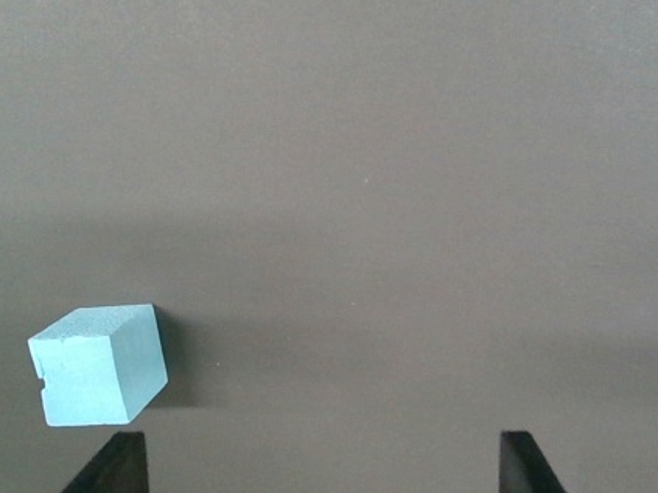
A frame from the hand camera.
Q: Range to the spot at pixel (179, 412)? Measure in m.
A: I'd estimate 0.456 meters.
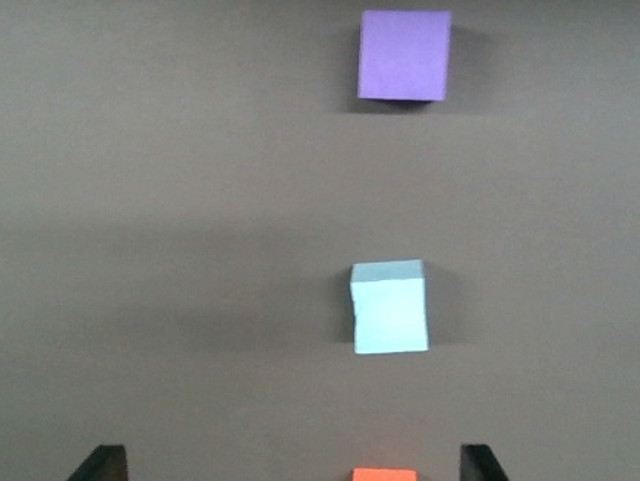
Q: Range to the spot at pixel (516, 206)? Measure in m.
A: I'd estimate 0.483 meters.
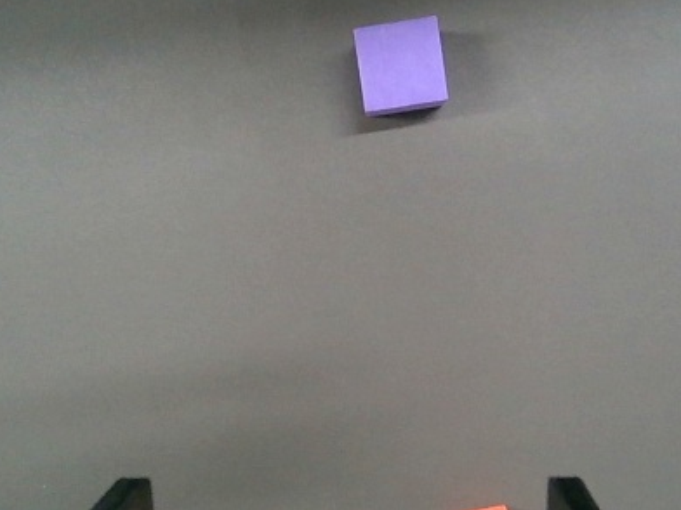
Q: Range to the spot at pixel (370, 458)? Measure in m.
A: I'd estimate 0.589 meters.
